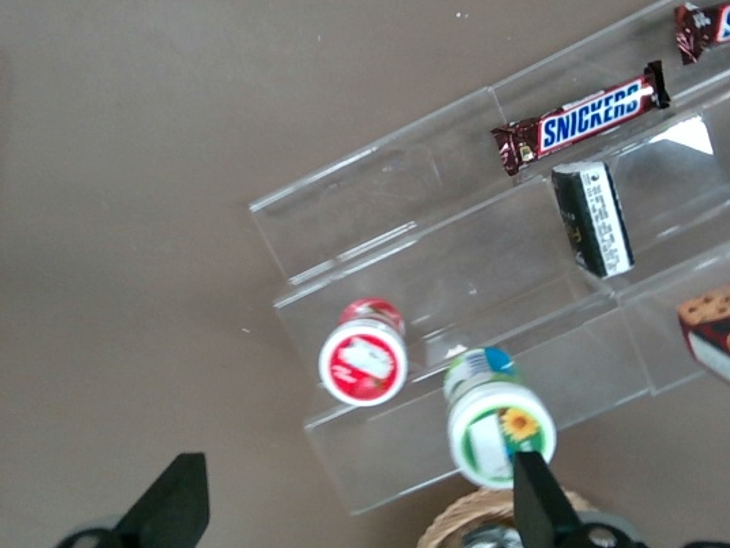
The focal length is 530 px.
1. What's the depth to the spot at pixel 256,492?
(A) 217 cm
(B) 28 cm
(C) 55 cm
(D) 109 cm
C
2. In three-dimensional space, how far apart are the spot at pixel 105,44 and the spot at pixel 452,52?
(A) 44 cm
(B) 31 cm
(C) 15 cm
(D) 22 cm
B
3. I'm trying to tell which is farther from the camera, the spot at pixel 241,319 or the spot at pixel 609,59.
(A) the spot at pixel 609,59
(B) the spot at pixel 241,319
B
4. Along the viewing direction, how far away is the spot at pixel 503,108?
(A) 67 cm
(B) 46 cm
B
5. Find the distance between the spot at pixel 256,492 and the spot at pixel 609,59.
(A) 98 cm
(B) 29 cm
(C) 16 cm
(D) 54 cm
D
6. Would you say the spot at pixel 105,44 lies more than 30 cm from where the camera is?
(A) No
(B) Yes
B
7. distance from the spot at pixel 4,499 to the spot at pixel 241,319?
(A) 16 cm
(B) 33 cm
B
